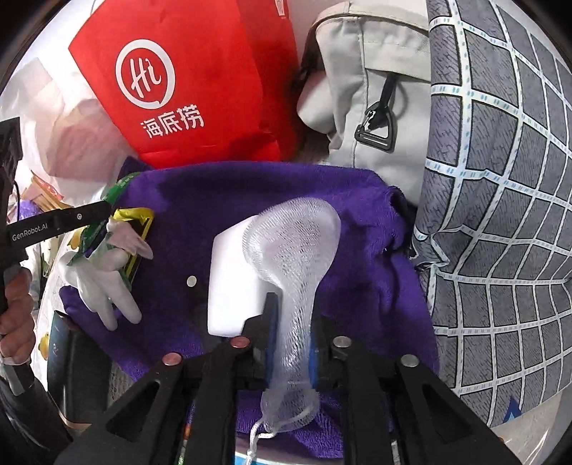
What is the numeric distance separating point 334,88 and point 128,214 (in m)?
0.253

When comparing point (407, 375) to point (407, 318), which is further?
point (407, 318)

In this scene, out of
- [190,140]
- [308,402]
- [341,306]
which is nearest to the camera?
[308,402]

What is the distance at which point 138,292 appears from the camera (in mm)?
186

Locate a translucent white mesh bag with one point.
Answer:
[293, 243]

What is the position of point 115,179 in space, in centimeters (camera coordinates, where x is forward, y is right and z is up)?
(25.3, -27.4, 10.0)

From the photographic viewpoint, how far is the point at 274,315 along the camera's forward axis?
0.319ft

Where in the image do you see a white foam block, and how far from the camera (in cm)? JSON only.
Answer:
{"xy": [232, 279], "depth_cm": 14.1}

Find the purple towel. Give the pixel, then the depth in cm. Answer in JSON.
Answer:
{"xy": [250, 189], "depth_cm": 21.3}

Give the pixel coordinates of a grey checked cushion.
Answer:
(500, 214)

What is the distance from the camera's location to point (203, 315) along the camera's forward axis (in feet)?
0.546

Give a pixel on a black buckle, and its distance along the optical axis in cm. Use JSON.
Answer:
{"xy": [377, 140], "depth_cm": 15.0}

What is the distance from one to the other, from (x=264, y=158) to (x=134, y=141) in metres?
0.193

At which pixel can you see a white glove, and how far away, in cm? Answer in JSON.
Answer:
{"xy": [103, 286], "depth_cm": 14.2}

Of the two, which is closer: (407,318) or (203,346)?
(407,318)

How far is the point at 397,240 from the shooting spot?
13.0 cm

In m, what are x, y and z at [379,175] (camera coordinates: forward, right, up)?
(0.166, 0.073, 0.057)

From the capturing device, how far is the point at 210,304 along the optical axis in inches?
5.75

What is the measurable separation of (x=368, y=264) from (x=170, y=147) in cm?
24.7

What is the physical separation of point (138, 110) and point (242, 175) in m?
0.153

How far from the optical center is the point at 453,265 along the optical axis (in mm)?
131

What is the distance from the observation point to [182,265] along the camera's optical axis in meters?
0.194

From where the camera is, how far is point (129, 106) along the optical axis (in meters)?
0.162
